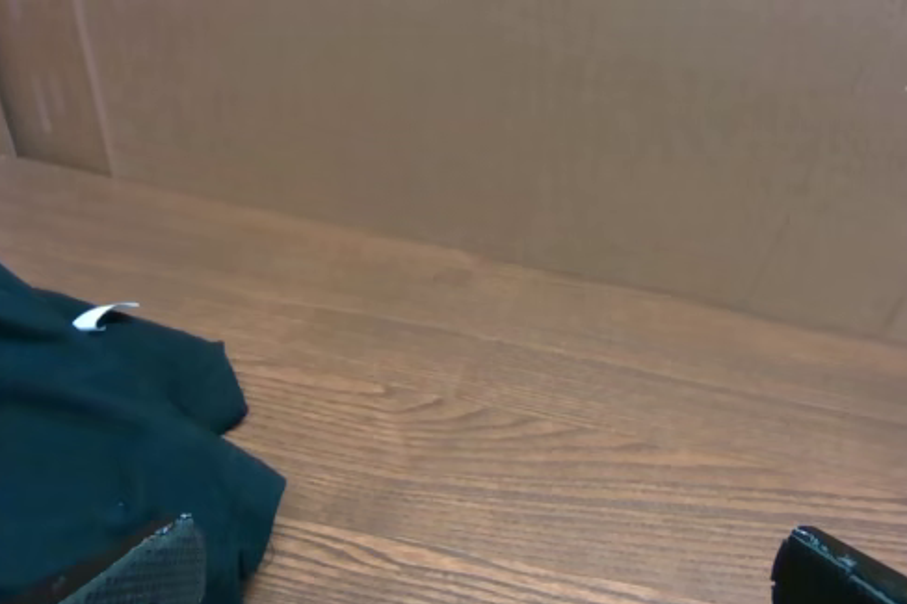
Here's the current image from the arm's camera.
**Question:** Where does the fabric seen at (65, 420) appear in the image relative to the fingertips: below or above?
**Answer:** The fabric seen at (65, 420) appears above the fingertips in the image.

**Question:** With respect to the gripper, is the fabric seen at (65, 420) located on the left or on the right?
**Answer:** Going by the photo, left.

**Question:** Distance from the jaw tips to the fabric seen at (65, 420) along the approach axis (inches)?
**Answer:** Roughly 5.7in ahead of the tips.

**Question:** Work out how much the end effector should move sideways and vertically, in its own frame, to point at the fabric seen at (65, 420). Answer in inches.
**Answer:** It's 7.3in left and 3.0in down.

